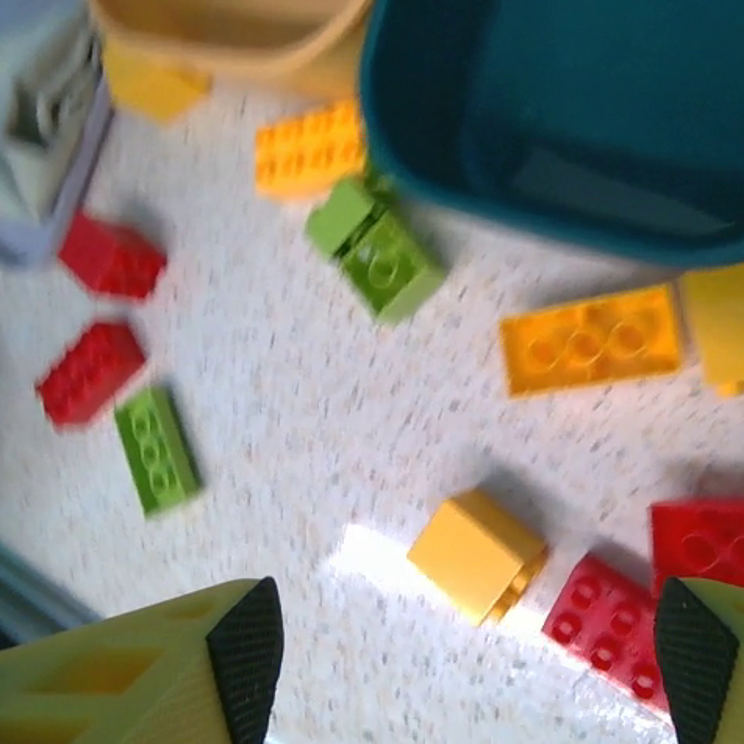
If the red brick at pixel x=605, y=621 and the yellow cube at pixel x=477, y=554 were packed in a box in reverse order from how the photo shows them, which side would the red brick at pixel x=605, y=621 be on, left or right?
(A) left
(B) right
A
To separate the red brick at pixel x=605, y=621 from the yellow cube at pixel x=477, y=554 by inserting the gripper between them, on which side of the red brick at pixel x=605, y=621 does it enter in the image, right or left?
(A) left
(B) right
A
